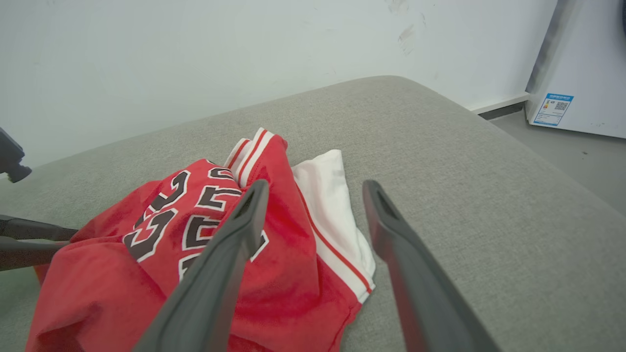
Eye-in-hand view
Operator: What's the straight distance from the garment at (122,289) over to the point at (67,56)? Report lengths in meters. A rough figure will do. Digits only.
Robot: 0.61
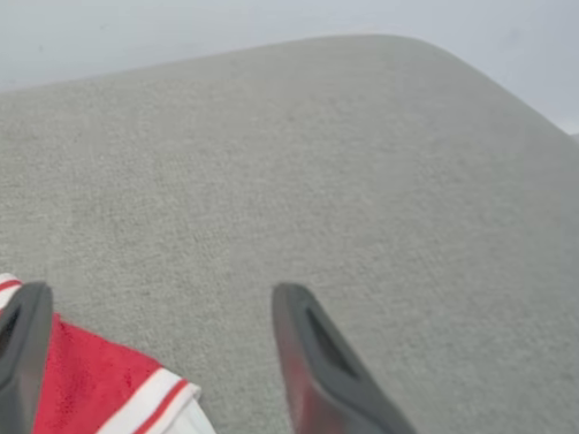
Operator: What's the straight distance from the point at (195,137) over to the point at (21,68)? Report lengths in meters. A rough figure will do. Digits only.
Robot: 0.32
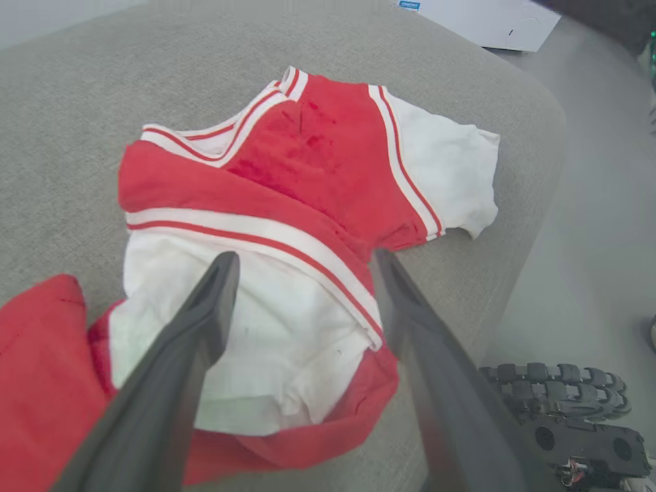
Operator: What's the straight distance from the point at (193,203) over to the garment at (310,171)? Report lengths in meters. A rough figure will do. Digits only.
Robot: 0.09
